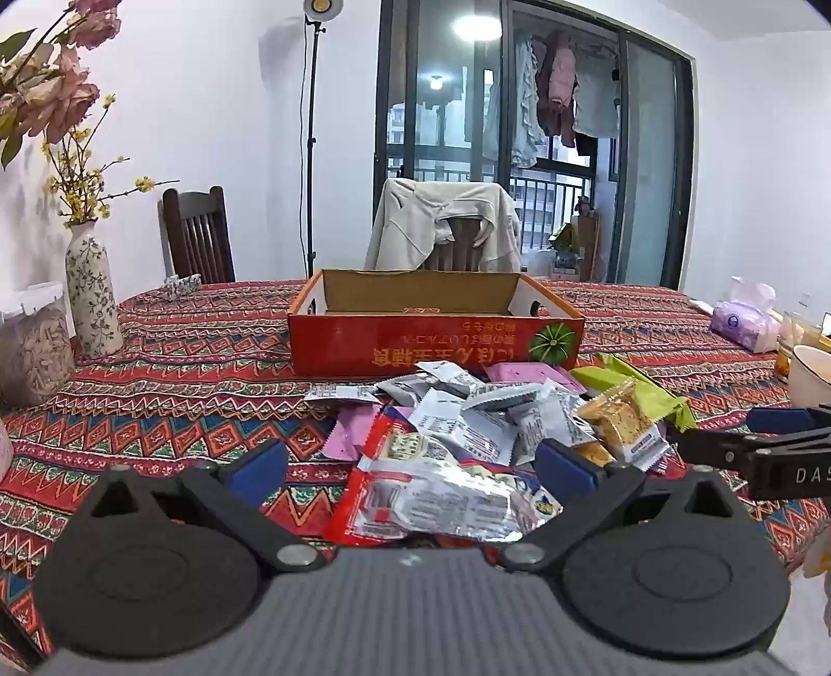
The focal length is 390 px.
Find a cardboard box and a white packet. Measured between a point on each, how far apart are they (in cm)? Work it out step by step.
Cardboard box: pixel (353, 325), depth ≈ 39.1 cm
White packet: pixel (318, 390), depth ≈ 32.6 cm
Gap across the image ≈ 6.3 cm
Depth gap = 39.1 - 32.6 = 6.5 cm
Distance = √(gap across the image² + depth gap²) = √(6.3² + 6.5²) = 9.1 cm
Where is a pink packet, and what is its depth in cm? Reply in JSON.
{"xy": [350, 432], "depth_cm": 29.9}
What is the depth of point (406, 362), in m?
0.41
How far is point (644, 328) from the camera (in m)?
0.61
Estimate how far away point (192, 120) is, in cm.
88.1
